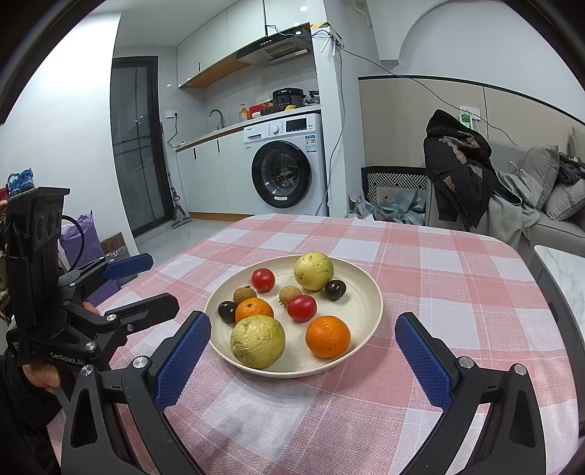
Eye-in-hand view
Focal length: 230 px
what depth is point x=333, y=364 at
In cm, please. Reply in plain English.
The depth is 15.7 centimetres.
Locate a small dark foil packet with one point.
I can't find the small dark foil packet in this picture.
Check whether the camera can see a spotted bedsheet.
No.
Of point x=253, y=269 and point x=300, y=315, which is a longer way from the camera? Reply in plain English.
That would be point x=253, y=269.
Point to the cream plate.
x=369, y=292
